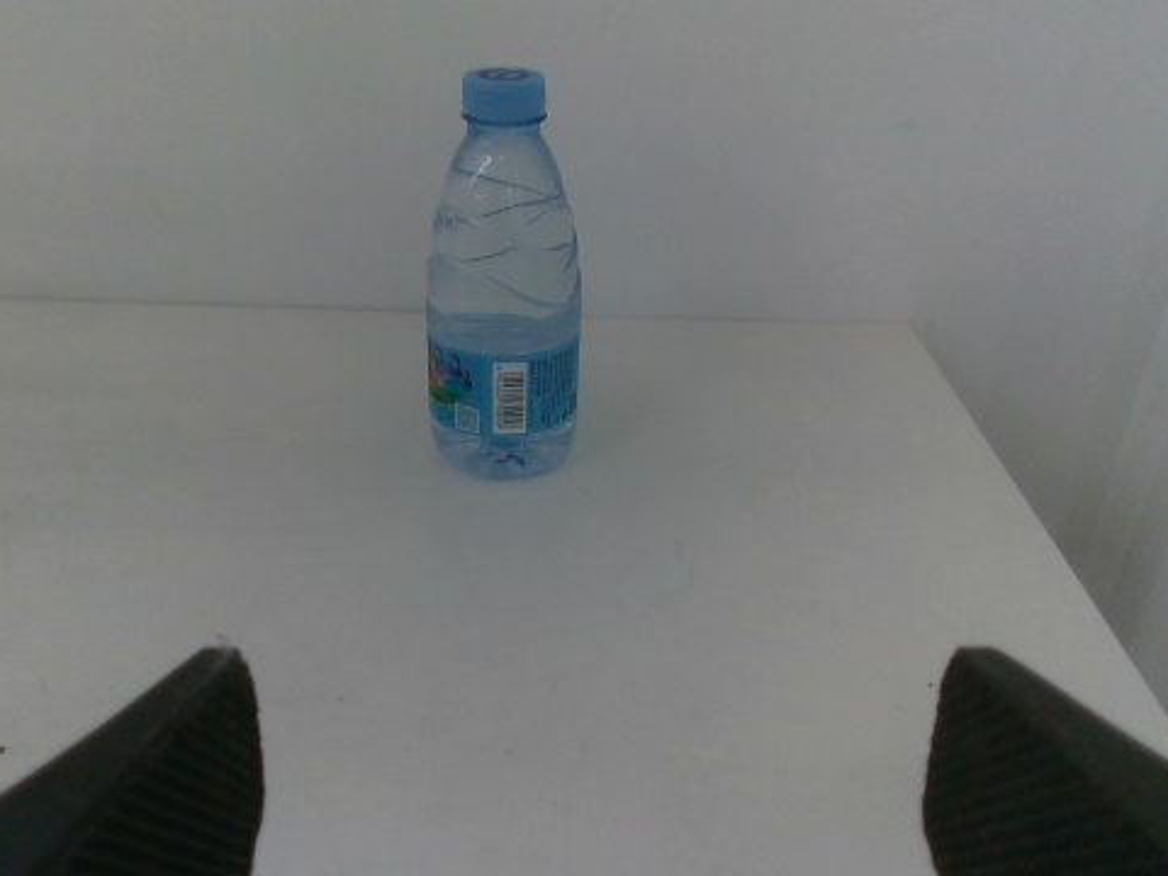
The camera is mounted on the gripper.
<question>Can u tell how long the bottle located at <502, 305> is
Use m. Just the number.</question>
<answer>0.166</answer>
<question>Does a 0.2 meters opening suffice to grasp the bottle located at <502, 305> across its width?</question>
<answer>Yes</answer>
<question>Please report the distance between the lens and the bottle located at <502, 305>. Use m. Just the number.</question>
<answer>0.442</answer>
